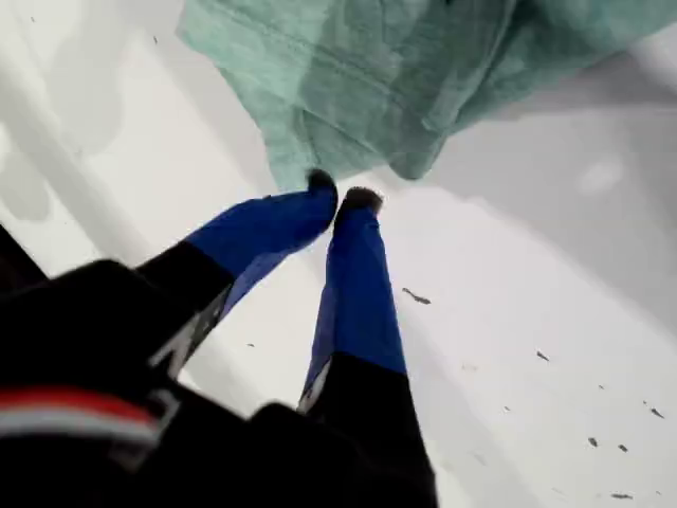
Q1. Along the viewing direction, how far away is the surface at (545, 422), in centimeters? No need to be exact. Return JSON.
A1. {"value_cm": 20}

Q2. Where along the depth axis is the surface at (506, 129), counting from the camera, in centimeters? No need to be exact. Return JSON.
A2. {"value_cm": 15}

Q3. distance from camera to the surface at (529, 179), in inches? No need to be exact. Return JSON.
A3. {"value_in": 6}

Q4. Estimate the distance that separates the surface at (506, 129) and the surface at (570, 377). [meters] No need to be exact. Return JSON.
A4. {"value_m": 0.09}

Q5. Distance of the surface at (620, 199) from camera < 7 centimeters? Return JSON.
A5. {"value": false}

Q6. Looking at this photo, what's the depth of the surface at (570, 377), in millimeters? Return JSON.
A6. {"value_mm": 187}

